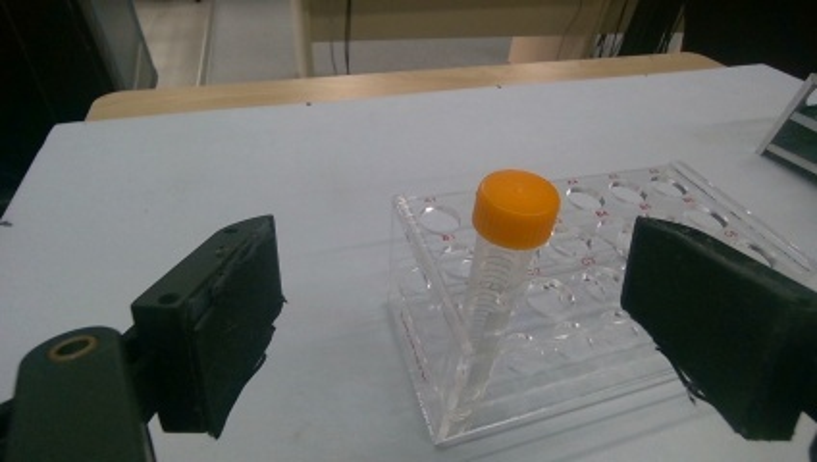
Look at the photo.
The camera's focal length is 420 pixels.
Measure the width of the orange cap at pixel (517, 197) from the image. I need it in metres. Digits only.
0.020
